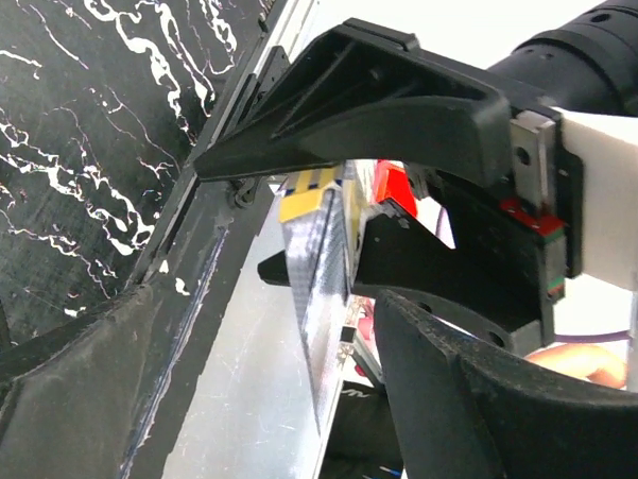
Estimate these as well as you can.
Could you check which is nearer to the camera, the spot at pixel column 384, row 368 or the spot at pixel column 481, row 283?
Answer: The spot at pixel column 384, row 368
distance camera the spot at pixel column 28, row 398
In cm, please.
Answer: 6.7 cm
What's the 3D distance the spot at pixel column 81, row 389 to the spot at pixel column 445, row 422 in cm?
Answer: 7.1 cm
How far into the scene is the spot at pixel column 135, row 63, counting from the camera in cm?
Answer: 36.3 cm
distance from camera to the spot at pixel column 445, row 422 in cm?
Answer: 9.0 cm
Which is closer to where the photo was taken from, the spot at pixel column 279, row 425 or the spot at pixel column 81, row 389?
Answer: The spot at pixel column 81, row 389
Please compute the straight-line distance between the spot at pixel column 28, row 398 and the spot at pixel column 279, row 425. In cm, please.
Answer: 64.9 cm
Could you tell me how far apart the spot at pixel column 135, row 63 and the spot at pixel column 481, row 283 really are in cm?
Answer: 32.2 cm
